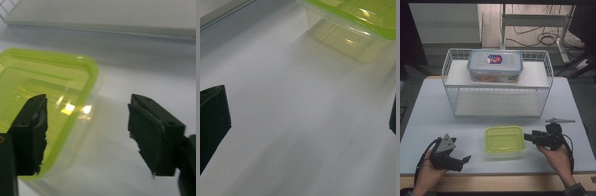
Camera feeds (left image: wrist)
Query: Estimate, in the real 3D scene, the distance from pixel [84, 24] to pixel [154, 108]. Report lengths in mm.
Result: Approx. 189 millimeters
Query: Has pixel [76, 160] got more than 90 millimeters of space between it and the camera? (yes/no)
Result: Yes
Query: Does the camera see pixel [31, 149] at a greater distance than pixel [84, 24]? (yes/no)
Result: No
